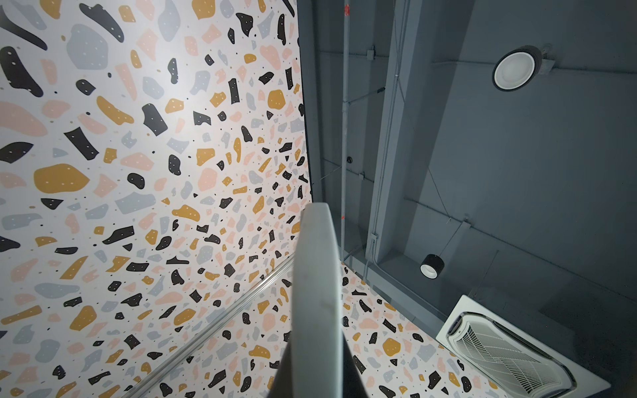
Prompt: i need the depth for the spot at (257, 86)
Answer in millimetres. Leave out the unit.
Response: 610

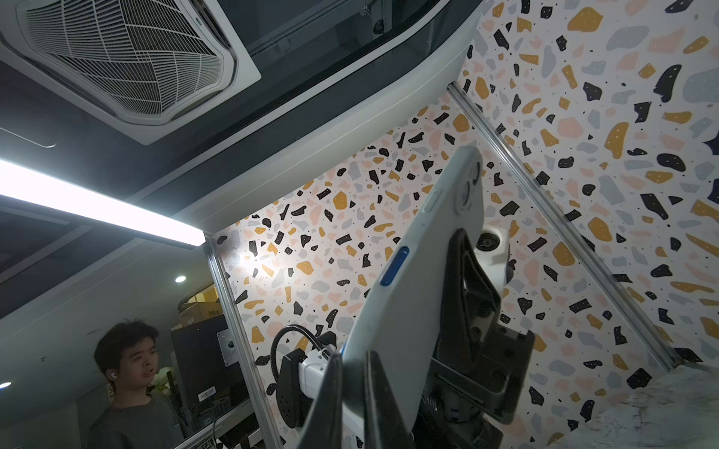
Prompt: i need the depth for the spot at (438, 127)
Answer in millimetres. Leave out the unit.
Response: 908

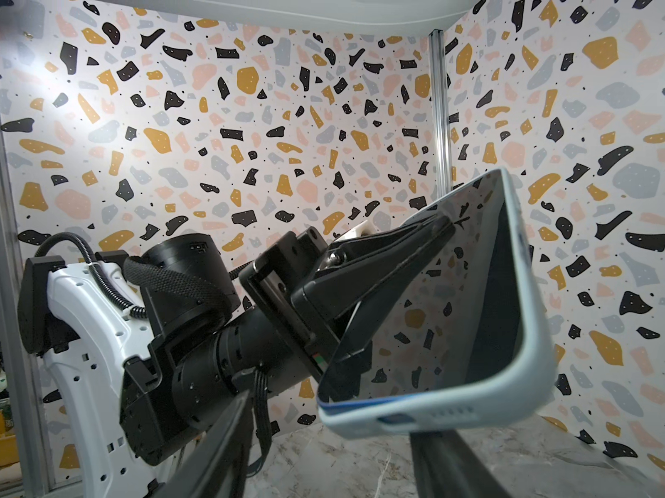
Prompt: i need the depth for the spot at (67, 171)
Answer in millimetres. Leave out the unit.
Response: 568

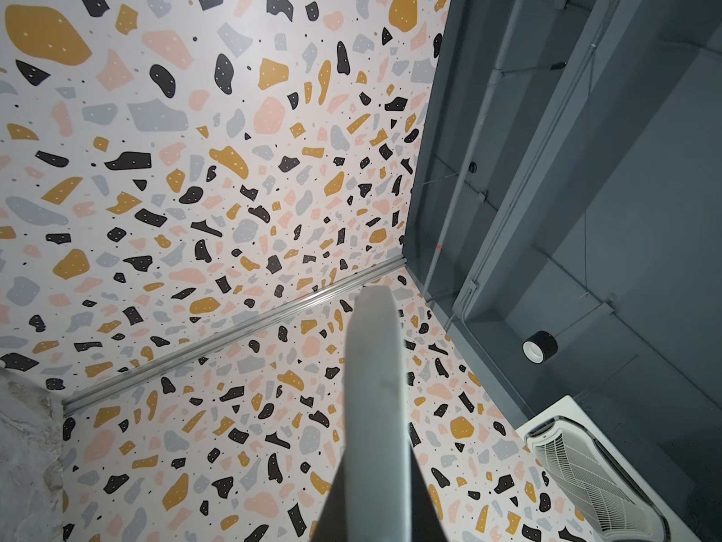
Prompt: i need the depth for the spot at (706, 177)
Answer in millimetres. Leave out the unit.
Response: 1691

